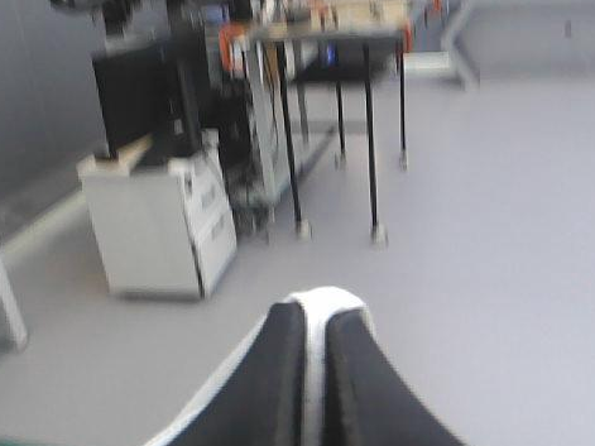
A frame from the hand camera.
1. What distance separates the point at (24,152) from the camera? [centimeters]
289.2
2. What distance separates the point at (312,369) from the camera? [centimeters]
10.6
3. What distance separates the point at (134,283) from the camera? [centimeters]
227.7
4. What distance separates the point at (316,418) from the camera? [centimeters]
10.8
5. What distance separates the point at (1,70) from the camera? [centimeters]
270.0
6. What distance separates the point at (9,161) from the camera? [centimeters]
281.0
